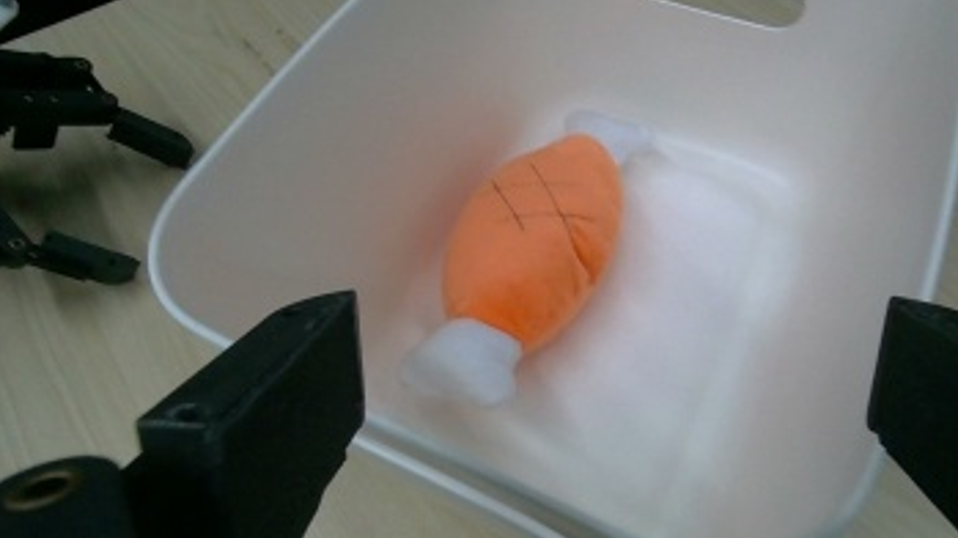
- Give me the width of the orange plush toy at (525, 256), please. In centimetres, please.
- I'd estimate 7.1 cm.
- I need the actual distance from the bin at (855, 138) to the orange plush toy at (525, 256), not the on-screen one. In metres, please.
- That's roughly 0.169 m.
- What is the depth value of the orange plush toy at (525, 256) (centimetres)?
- Close to 25.8 cm.
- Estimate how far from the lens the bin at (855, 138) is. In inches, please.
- 11.2 in from the camera.
